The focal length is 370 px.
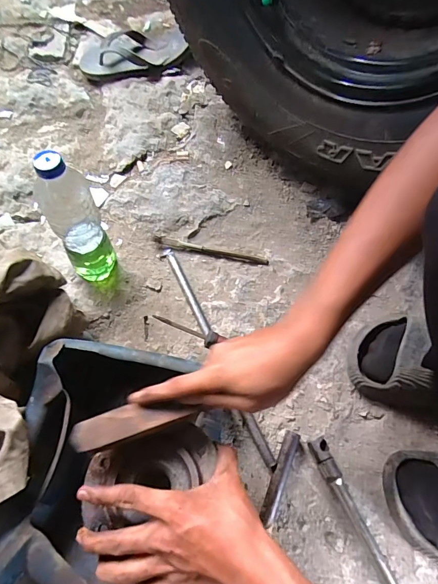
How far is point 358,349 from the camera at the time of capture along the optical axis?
51.0 centimetres

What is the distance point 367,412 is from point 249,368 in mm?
259

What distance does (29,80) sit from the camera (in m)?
0.742

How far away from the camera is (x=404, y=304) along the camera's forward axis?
572mm

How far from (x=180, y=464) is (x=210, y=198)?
427 millimetres

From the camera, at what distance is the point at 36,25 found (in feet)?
2.684

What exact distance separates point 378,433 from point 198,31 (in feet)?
2.070

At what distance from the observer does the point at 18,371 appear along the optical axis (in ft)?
1.464

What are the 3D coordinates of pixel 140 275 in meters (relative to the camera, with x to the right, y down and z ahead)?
(-0.125, -0.026, 0.597)

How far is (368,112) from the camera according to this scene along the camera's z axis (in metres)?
0.473

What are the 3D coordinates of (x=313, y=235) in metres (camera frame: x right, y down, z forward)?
(0.159, -0.096, 0.625)

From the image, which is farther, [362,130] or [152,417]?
[362,130]

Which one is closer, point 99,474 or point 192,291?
point 99,474

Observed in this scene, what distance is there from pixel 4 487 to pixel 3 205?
451mm

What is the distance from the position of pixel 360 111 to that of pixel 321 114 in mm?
56

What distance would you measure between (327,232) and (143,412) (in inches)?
16.67

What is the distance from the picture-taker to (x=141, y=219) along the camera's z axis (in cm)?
63.2

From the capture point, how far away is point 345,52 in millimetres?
482

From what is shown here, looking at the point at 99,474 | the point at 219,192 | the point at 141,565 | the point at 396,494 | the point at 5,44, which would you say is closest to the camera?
the point at 141,565

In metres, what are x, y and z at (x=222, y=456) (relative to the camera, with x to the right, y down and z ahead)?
(0.003, 0.165, 0.382)

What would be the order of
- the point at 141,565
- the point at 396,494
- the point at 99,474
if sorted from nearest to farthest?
1. the point at 141,565
2. the point at 99,474
3. the point at 396,494

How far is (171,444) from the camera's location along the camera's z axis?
396 mm

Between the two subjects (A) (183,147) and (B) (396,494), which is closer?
(B) (396,494)
